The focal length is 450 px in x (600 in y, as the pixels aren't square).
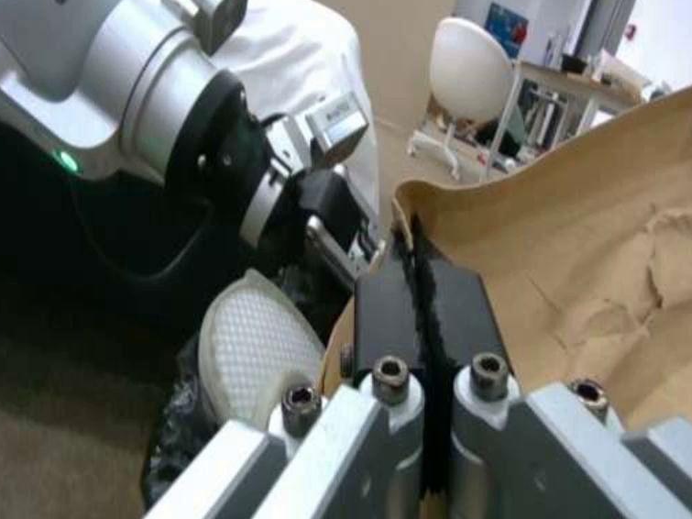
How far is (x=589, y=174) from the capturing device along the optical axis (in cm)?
18.4

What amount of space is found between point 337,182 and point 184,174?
8.9 cm

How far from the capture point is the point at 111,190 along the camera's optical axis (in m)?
0.555

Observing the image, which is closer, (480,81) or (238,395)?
(238,395)

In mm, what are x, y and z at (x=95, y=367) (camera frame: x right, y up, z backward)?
(-422, -137, -775)

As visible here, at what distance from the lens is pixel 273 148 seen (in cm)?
26.2

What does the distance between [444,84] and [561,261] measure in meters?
3.170

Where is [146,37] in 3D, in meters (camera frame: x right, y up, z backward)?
(-0.108, 0.091, -0.248)

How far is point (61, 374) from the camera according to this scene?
74.2 cm

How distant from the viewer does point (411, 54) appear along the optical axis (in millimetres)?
3757

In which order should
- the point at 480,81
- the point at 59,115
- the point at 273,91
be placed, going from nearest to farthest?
the point at 59,115
the point at 273,91
the point at 480,81

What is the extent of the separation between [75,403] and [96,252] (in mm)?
235

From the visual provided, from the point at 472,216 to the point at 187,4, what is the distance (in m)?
0.212

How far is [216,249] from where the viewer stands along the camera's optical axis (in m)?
0.566

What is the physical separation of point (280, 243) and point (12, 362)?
67.2cm

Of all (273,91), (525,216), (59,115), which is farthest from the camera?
(273,91)

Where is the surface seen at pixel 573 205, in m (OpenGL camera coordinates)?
(0.095, 0.017, -0.182)

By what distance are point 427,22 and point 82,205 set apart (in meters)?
3.572

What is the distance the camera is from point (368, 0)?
363.1 cm

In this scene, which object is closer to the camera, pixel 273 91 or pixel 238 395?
pixel 238 395

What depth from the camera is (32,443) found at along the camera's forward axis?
64.7cm

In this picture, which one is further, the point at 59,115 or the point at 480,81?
the point at 480,81

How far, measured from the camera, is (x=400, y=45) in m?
3.733
